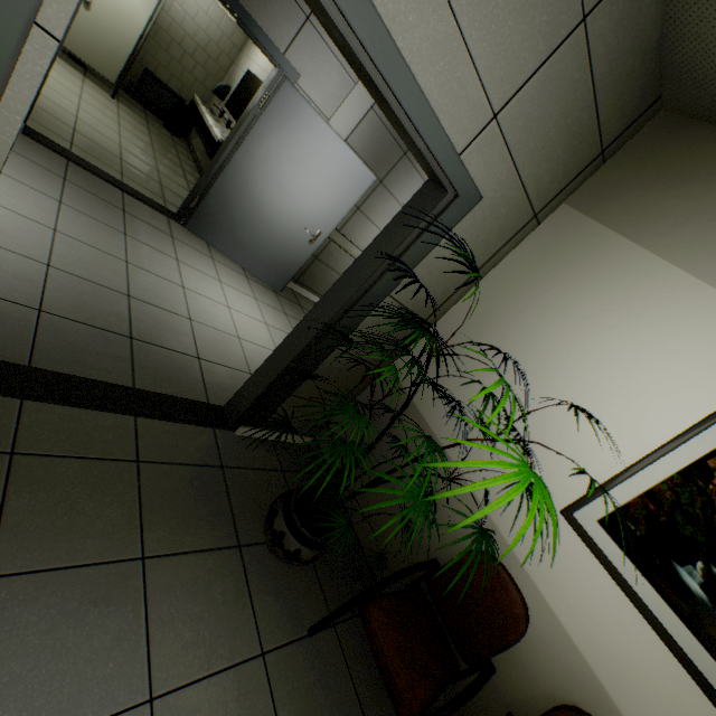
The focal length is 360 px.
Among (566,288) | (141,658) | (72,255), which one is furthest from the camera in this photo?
(72,255)

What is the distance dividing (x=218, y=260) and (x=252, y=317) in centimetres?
106

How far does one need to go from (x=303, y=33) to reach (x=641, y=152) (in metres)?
3.47

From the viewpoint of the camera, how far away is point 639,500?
1687 mm

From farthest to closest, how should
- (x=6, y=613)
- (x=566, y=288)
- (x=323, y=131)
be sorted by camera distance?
1. (x=323, y=131)
2. (x=566, y=288)
3. (x=6, y=613)

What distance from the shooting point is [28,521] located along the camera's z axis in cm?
140

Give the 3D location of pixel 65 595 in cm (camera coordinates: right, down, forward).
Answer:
(-108, 88, 132)

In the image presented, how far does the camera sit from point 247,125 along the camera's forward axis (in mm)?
4031

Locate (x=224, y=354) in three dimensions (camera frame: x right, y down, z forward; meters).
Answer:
(-1.18, -0.03, 3.15)

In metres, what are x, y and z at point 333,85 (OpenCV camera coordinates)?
(-0.28, -3.14, 4.12)

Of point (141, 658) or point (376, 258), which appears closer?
point (141, 658)

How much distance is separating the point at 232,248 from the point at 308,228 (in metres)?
1.03

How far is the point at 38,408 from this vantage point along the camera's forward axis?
67.6 inches

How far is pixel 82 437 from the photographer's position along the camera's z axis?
1.77 m

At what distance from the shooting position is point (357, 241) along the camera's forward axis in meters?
5.75

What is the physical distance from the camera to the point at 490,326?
94.2 inches

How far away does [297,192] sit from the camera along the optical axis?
4.46m

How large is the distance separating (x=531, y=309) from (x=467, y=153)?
1.02 metres

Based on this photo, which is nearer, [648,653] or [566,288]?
[648,653]

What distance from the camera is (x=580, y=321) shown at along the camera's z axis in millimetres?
2068

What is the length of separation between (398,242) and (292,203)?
301 centimetres

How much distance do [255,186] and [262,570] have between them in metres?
4.06

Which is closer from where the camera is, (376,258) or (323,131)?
(376,258)
